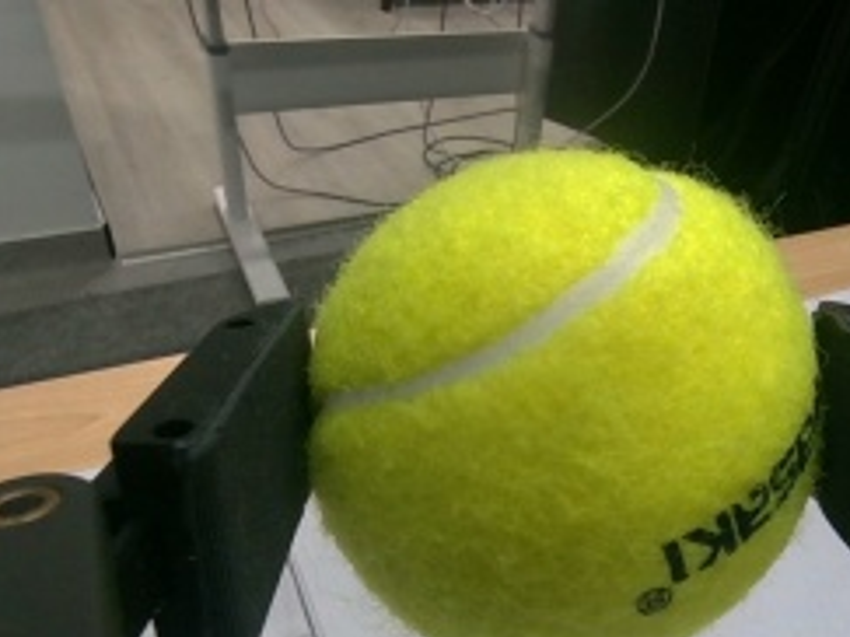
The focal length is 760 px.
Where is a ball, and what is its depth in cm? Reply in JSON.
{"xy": [561, 407], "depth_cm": 6.8}
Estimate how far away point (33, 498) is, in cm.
7.3
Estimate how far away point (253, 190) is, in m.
1.966
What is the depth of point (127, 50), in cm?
265.2
